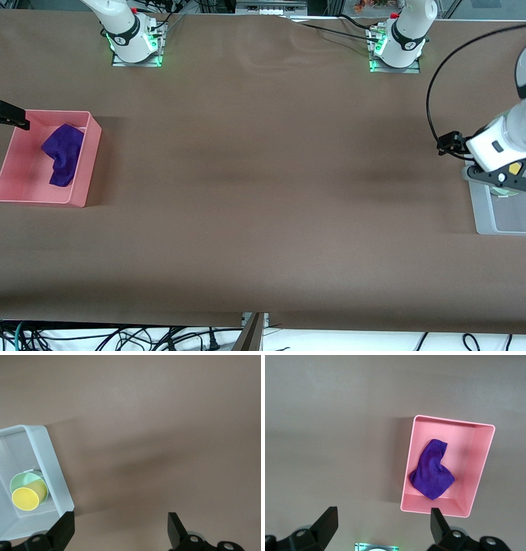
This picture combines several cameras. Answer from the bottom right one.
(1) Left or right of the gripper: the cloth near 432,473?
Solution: right
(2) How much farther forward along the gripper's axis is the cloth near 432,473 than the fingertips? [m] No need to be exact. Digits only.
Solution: 0.40
